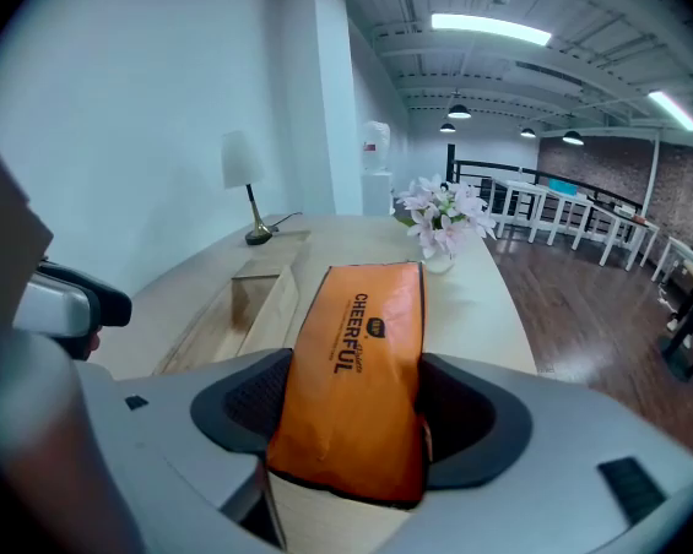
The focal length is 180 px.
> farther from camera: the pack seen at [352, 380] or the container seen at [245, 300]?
the container
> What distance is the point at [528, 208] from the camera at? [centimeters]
about 228 centimeters
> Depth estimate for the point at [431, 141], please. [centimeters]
about 400 centimeters
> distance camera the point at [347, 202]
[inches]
about 51 inches
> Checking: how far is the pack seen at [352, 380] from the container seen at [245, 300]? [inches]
about 12 inches
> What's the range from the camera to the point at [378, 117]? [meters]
about 2.40 meters
